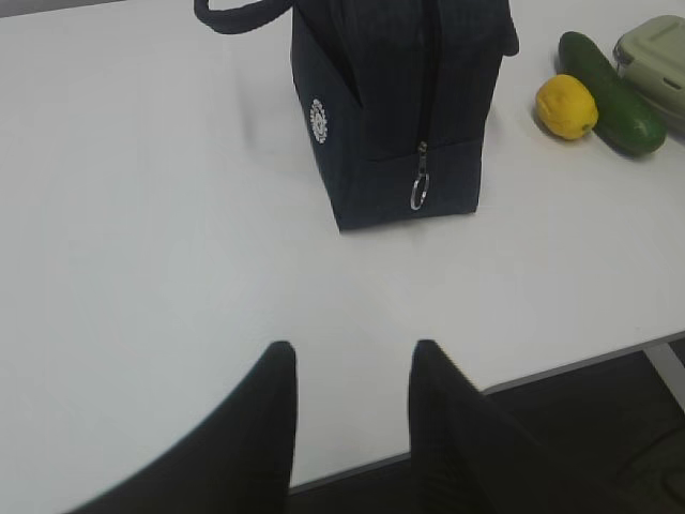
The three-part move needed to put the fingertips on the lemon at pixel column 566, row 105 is 19 cm right, 2 cm up and 39 cm forward.
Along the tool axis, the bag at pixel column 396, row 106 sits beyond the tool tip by 24 cm.
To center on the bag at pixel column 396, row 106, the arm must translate right.
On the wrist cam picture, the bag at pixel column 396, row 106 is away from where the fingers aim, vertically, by 4 cm up.
